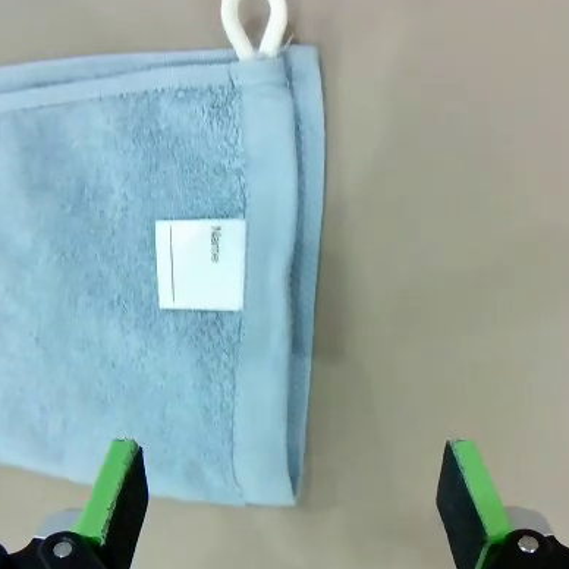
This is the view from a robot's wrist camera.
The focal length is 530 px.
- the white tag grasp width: 3.3 cm.
